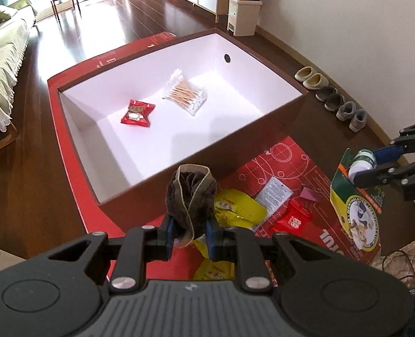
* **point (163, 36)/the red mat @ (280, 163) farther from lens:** Point (163, 36).
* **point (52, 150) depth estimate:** 1.139 meters.
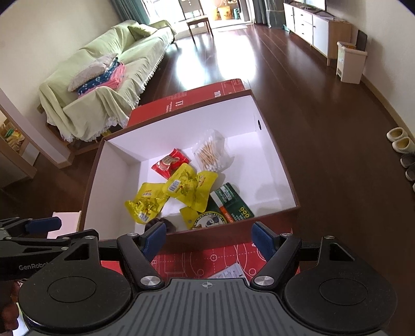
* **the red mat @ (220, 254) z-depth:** 0.312 meters.
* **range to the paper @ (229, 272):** 0.289 meters.
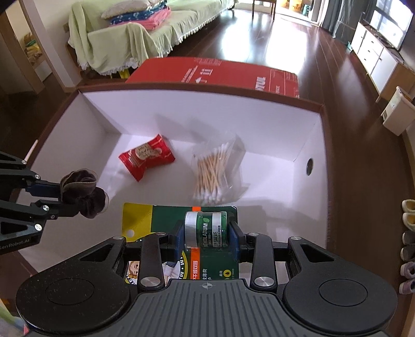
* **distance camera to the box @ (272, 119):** 0.209 meters.
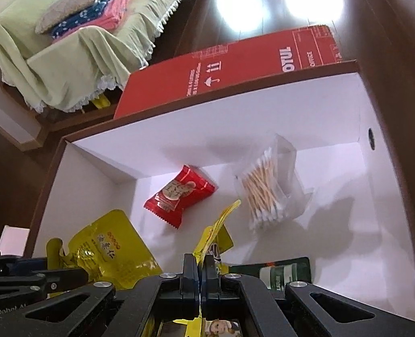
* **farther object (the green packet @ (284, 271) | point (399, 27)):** Point (399, 27).
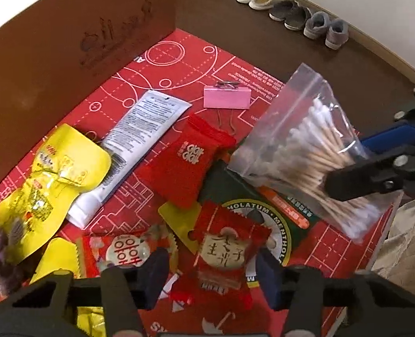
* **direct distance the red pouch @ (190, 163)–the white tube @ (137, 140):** 0.047 meters.
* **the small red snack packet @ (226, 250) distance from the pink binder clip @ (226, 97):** 0.136 meters.
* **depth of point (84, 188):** 0.185 meters.
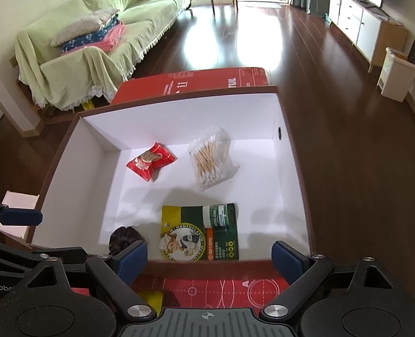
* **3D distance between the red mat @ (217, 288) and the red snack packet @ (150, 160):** 0.230 meters.
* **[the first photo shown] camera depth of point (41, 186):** 1.016 meters.
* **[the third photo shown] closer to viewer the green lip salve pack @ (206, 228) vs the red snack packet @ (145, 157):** The green lip salve pack.
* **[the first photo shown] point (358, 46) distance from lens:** 1.229 meters.
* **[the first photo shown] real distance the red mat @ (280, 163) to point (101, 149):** 0.325 meters.
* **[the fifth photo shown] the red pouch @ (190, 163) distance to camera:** 0.212 meters.
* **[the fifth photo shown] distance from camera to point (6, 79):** 0.173 meters.
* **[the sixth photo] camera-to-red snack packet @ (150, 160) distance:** 0.386 meters.
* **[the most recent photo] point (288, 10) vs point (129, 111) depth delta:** 2.479 meters.
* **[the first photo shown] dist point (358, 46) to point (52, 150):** 2.193 meters.
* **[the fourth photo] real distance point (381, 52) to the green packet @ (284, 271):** 1.500 meters.
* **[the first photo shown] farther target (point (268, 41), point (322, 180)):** Point (268, 41).
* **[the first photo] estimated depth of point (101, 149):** 0.385 meters.
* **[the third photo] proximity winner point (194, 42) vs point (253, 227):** Point (253, 227).
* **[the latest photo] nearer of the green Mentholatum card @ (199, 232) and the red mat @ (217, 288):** The red mat.
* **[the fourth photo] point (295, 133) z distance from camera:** 0.312 meters.
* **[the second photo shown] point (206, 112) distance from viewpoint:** 0.369 meters.
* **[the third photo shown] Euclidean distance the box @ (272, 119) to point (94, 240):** 0.290 meters.
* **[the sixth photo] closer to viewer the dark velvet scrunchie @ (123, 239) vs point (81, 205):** The dark velvet scrunchie @ (123, 239).
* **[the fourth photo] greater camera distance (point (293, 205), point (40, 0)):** Point (40, 0).
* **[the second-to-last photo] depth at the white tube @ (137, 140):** 0.222 meters.
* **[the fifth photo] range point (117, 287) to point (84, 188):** 0.117 meters.
